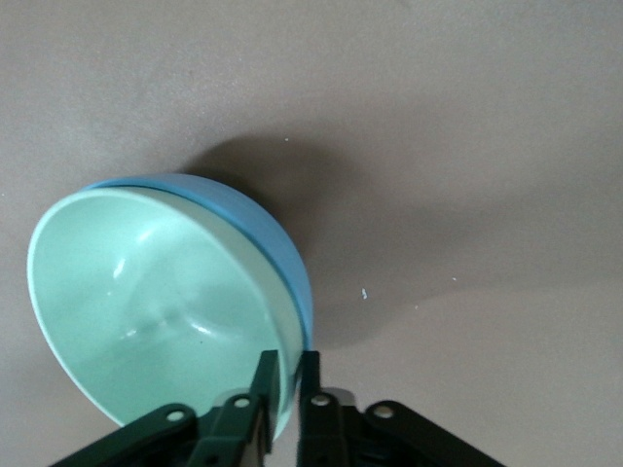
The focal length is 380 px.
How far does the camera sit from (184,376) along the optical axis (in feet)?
0.658

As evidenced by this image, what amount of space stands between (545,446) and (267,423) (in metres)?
0.198

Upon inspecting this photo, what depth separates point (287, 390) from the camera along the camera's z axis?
145 millimetres

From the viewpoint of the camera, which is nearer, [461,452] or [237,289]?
[461,452]

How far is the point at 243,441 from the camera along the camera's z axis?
9.4cm

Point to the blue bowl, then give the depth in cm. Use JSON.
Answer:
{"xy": [255, 219], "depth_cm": 15.6}

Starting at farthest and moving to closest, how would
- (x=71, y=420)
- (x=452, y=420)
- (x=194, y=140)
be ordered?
1. (x=71, y=420)
2. (x=452, y=420)
3. (x=194, y=140)

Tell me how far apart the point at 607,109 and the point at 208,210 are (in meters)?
0.163

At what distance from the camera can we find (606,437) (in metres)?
0.216

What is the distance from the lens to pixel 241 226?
0.479 ft

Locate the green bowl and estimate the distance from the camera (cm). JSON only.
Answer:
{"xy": [147, 303], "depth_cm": 20.5}

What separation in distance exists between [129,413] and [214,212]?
0.372 feet

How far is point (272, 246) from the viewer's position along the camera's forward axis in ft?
0.498

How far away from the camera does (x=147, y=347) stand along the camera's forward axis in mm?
202

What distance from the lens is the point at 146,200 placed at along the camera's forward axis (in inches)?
5.38

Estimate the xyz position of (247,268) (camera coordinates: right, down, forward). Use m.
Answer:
(-0.024, 0.012, 0.135)

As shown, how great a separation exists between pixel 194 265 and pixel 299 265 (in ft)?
0.220

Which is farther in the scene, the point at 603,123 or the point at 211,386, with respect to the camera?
the point at 211,386

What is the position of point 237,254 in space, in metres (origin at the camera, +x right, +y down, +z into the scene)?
(-0.028, 0.007, 0.135)
